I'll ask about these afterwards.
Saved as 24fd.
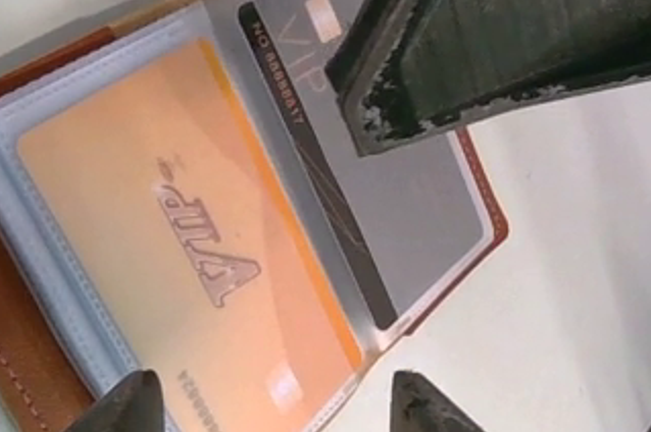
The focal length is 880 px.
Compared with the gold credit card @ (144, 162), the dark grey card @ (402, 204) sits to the right in the photo.
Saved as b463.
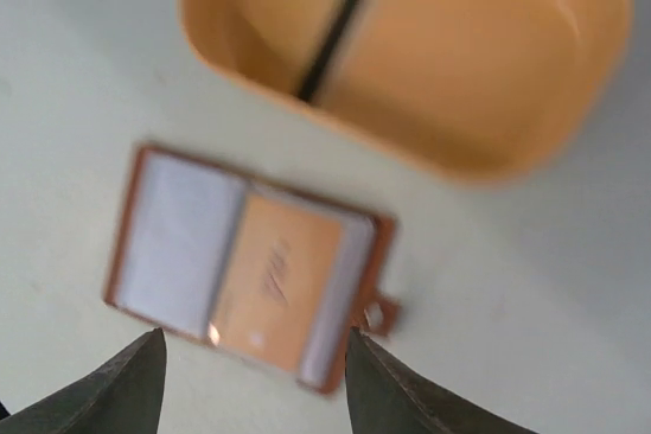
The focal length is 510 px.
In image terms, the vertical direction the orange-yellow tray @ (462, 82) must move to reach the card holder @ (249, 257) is down.
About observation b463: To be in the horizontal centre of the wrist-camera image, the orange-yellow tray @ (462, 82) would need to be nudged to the left.
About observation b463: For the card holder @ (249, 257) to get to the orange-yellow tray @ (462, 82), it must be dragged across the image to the right.
